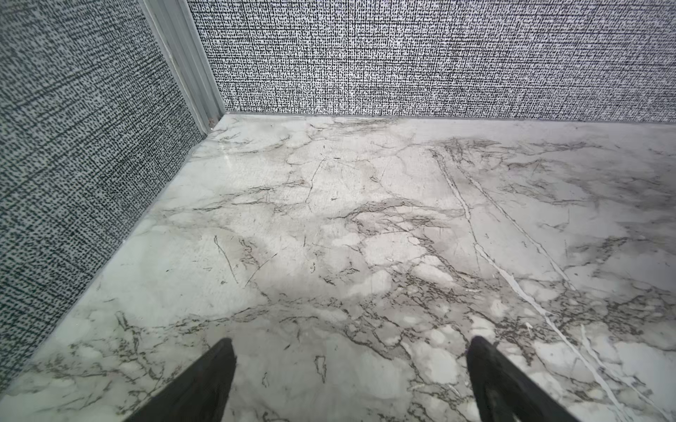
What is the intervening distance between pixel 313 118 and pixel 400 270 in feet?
0.908

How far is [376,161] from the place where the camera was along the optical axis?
309 mm

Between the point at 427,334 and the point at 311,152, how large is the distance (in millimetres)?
244

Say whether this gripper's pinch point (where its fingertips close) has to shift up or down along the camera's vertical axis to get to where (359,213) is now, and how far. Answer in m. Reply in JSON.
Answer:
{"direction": "up", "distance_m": 0.051}

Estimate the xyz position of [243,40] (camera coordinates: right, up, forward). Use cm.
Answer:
(-15.9, 25.6, 36.9)

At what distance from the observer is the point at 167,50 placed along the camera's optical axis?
1.166 feet

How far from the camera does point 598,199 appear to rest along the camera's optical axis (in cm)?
26.4

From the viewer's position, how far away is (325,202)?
0.861 feet

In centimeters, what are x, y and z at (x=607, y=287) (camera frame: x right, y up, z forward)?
(22.3, -5.8, 20.0)

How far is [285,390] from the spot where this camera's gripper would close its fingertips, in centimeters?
9.2

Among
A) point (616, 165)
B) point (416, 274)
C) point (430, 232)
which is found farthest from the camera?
point (616, 165)

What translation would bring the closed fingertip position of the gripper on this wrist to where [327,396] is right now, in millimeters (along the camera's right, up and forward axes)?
(-11, -60, 58)

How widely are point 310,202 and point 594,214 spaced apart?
0.303 metres

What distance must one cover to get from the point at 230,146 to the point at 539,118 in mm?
518

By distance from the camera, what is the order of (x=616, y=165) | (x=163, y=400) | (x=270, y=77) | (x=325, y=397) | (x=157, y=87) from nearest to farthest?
(x=163, y=400) < (x=325, y=397) < (x=616, y=165) < (x=157, y=87) < (x=270, y=77)

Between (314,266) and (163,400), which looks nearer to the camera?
(163,400)

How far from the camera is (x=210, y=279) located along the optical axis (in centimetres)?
20.4

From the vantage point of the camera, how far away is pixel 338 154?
1.047ft

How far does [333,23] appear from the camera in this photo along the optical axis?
1.145 feet

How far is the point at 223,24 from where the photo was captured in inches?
13.98

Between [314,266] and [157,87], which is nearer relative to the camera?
[314,266]

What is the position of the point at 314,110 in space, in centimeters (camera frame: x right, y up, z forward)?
(-5.5, 17.8, 42.8)

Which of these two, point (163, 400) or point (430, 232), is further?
point (430, 232)

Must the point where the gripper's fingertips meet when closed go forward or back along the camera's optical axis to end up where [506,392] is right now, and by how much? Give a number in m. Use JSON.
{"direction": "back", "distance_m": 0.032}

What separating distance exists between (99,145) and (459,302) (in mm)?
404

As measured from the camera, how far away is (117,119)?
28.6 cm

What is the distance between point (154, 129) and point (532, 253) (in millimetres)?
485
